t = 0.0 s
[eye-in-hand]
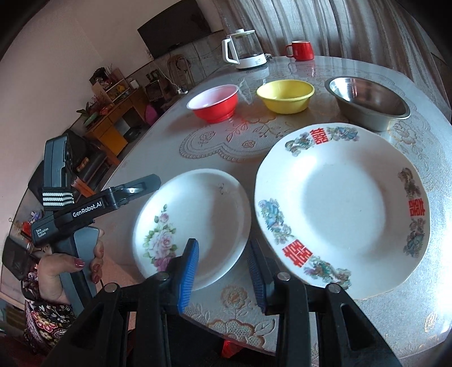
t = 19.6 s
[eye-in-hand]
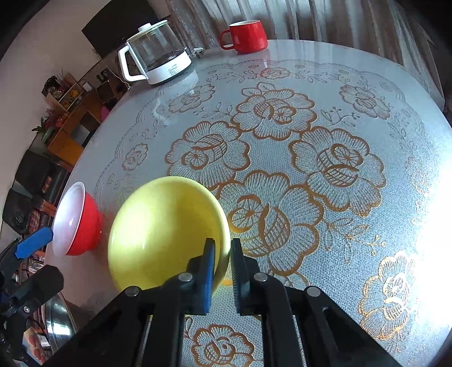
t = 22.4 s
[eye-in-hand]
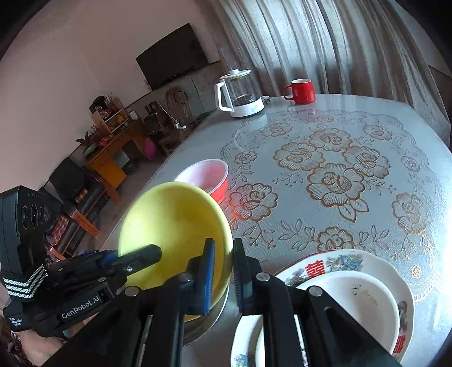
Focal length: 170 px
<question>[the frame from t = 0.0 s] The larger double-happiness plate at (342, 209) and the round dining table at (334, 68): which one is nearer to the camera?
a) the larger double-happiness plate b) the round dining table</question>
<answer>a)</answer>
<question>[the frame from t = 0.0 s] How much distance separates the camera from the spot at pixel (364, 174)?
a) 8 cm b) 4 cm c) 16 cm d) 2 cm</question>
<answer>c)</answer>
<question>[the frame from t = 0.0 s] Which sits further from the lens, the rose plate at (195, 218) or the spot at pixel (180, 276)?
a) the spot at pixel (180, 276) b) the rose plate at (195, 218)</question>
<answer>b)</answer>
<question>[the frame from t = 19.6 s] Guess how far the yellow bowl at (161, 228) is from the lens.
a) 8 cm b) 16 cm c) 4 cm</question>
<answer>b)</answer>
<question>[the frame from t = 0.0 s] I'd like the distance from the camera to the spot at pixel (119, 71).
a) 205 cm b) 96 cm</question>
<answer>a)</answer>
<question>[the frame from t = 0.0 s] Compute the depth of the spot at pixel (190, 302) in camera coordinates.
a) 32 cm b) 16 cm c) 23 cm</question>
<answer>b)</answer>
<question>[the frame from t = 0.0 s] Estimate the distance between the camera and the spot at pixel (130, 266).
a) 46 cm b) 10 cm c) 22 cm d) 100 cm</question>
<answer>c)</answer>
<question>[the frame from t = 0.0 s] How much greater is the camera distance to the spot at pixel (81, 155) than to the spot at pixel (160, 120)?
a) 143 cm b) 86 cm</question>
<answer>a)</answer>
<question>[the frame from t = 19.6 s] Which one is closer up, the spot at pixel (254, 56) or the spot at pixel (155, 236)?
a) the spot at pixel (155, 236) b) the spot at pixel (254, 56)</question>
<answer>a)</answer>
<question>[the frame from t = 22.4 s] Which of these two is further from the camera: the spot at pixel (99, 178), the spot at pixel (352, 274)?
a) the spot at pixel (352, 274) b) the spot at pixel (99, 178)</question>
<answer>b)</answer>
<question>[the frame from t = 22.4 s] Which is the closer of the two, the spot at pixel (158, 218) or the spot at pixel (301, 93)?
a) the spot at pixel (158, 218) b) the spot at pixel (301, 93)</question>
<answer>a)</answer>
